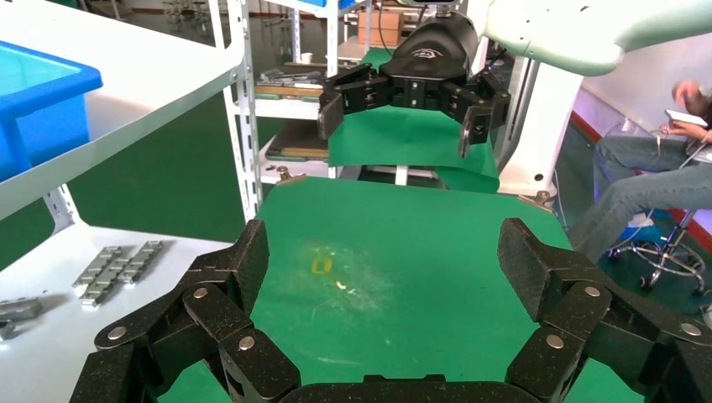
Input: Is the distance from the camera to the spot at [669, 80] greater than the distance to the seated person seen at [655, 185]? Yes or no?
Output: Yes
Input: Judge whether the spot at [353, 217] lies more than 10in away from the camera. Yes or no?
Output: Yes
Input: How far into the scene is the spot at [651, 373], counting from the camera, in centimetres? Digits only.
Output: 9.7
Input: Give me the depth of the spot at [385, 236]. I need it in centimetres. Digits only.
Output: 64.5
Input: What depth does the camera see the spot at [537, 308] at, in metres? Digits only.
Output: 0.126
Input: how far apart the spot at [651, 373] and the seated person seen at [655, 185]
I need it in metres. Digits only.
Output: 1.665
